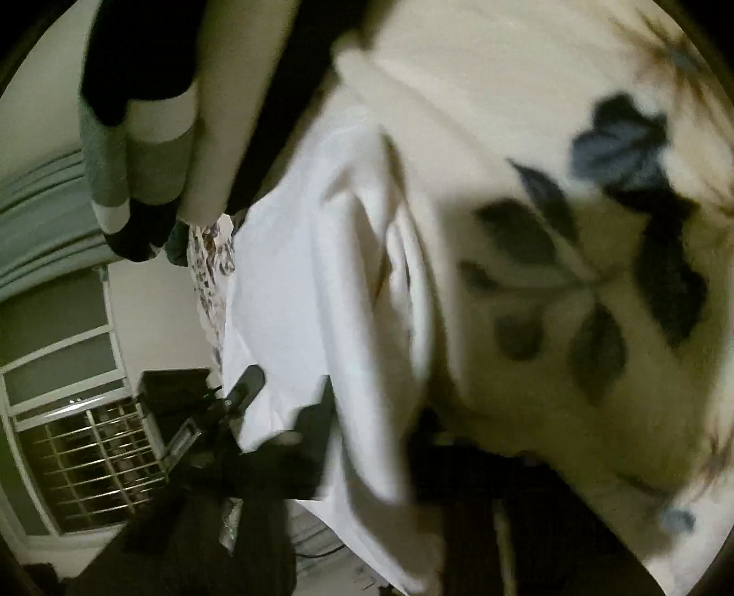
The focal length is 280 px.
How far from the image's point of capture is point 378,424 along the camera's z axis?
0.259 feet

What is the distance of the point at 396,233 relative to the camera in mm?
97

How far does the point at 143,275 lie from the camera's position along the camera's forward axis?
3.573ft

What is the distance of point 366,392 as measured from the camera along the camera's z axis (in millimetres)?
81
